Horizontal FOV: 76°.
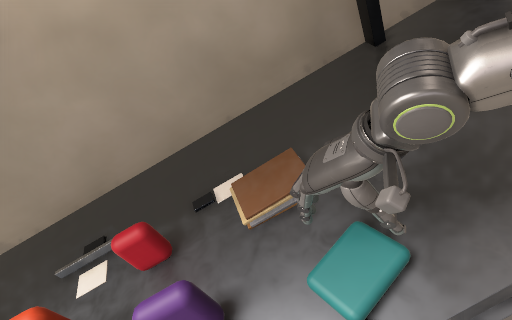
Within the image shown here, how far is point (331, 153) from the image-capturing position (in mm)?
414

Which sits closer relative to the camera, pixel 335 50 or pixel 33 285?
pixel 33 285

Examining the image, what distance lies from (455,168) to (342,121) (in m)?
0.305

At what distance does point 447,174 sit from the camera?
0.650 m

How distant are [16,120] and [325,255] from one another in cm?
97.3

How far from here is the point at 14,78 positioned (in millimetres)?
925

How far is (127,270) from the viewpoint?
0.838m

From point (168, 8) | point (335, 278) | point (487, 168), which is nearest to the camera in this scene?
point (335, 278)

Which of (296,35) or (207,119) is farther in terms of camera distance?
(207,119)

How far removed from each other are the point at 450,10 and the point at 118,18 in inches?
38.83

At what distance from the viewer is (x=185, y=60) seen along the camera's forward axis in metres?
1.037

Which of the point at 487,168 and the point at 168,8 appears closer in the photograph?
the point at 487,168

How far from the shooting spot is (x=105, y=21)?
2.994 ft

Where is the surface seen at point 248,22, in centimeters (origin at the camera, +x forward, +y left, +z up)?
(102.9, 2.3, 42.8)

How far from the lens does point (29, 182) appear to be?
1.114m

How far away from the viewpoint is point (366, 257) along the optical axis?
569 millimetres

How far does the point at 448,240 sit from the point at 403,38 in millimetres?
695

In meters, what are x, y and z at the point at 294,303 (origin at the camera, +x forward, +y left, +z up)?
(0.603, -0.070, -0.262)

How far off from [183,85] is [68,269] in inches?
25.05

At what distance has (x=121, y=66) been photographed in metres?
0.991

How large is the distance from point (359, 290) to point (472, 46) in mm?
409

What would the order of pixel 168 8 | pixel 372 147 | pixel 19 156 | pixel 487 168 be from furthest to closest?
pixel 19 156 > pixel 168 8 > pixel 487 168 > pixel 372 147

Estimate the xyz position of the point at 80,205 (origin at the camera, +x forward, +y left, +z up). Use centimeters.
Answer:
(122.4, 65.0, -16.9)
